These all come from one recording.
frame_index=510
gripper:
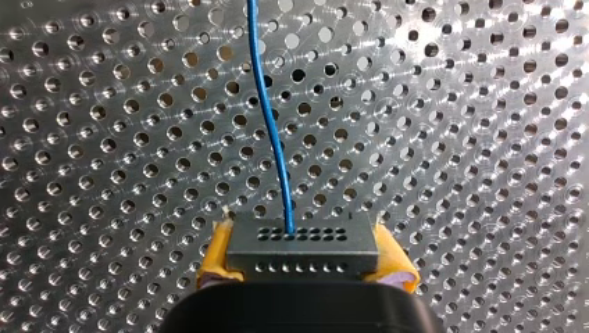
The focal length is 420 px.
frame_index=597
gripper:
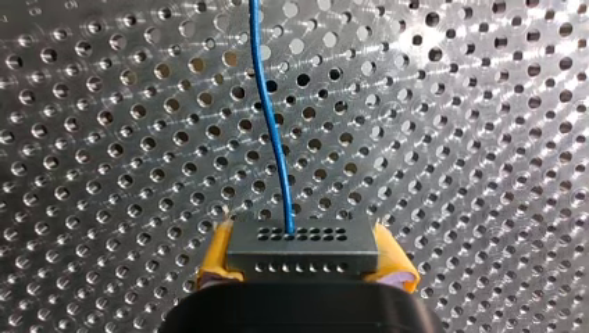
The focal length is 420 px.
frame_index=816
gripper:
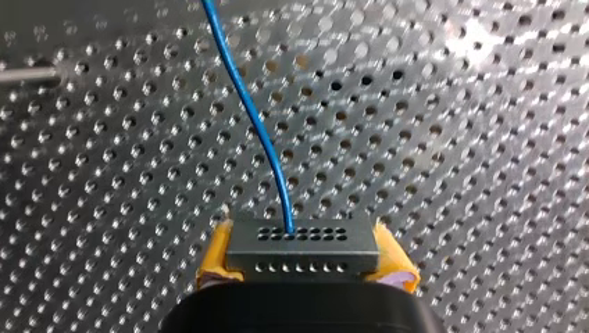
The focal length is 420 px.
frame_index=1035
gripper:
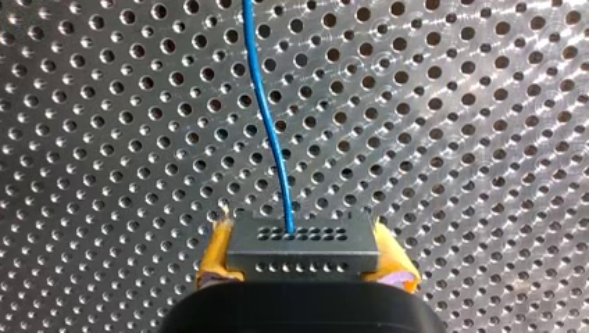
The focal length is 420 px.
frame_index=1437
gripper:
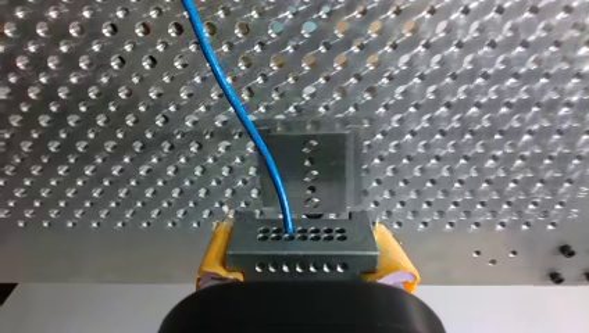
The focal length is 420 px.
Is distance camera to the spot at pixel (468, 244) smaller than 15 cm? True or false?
False.
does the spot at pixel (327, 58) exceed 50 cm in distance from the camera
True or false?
False.
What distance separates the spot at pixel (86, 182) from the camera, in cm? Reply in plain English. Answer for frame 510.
Estimated at 26.3 cm.
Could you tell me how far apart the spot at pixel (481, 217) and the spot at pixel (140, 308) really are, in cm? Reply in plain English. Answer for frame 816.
I get 26.2 cm.
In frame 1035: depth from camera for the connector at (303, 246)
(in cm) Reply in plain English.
About 11.3 cm.
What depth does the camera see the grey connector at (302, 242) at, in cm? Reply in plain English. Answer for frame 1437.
11.4 cm.
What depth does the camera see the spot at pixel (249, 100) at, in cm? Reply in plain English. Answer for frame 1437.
I'd estimate 27.8 cm.
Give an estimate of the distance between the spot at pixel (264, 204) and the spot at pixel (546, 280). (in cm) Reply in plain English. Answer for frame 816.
21.7 cm
